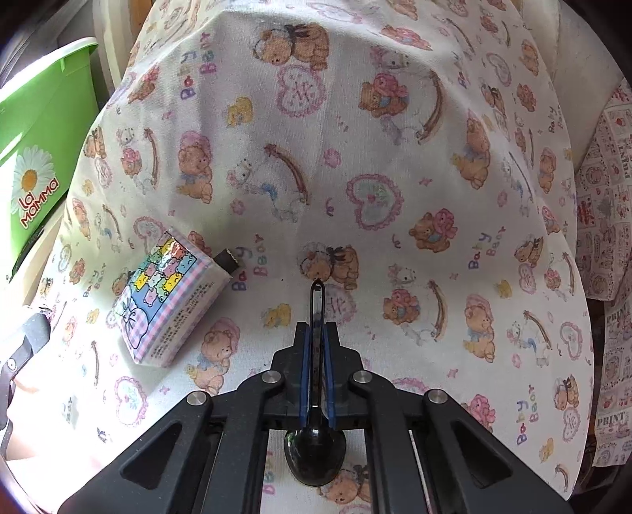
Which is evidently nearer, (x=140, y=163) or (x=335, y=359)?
(x=335, y=359)

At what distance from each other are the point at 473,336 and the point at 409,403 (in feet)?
0.303

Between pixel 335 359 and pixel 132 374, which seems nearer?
pixel 335 359

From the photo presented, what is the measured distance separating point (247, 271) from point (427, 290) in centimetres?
12.0

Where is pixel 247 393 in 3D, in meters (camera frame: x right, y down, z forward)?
(-0.021, 0.040, 0.067)

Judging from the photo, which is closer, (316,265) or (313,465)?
(313,465)

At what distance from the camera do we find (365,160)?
0.119 metres

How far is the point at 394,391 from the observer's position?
6.8 cm

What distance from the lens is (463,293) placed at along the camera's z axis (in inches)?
5.72

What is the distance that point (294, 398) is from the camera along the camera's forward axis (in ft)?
0.235

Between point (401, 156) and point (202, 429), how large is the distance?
144mm

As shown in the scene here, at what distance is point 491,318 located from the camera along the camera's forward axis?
13.2 cm

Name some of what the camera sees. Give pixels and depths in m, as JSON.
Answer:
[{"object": "tissue pack", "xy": [166, 305], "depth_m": 0.108}, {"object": "black plastic spoon", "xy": [315, 455], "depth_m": 0.080}]

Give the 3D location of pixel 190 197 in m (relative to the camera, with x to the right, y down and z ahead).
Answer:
(-0.082, -0.045, 0.141)

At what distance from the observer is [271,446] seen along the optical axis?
9.7 cm

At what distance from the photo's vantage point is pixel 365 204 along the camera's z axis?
0.137 metres

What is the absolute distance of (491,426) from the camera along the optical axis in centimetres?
9.0
